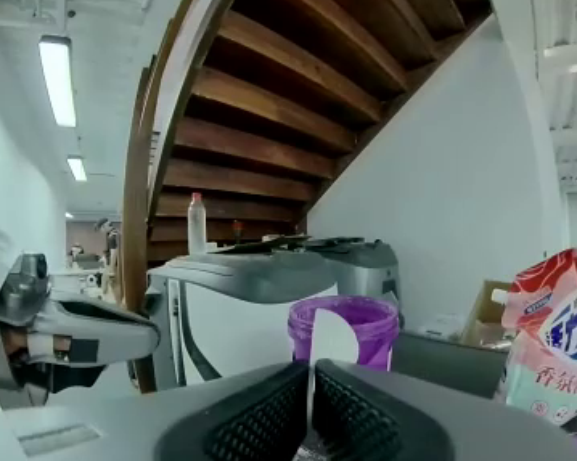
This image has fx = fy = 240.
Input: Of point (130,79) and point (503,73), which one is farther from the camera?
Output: Point (130,79).
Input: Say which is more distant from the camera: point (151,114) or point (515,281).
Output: Point (151,114).
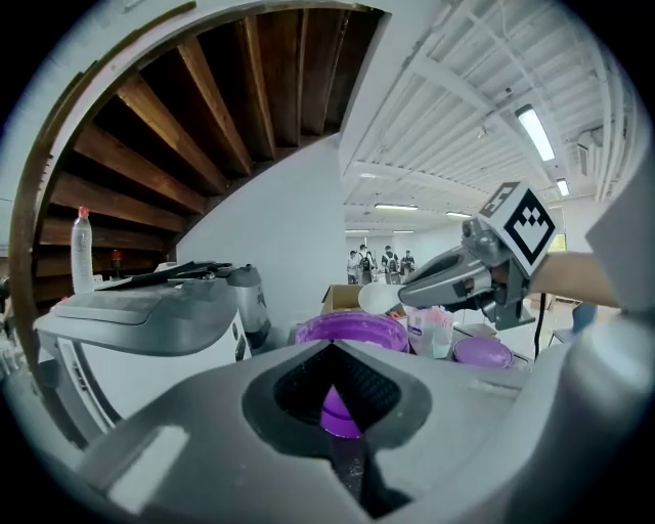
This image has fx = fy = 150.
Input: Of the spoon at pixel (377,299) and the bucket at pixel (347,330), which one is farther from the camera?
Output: The bucket.
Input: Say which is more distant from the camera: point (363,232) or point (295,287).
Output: Point (363,232).
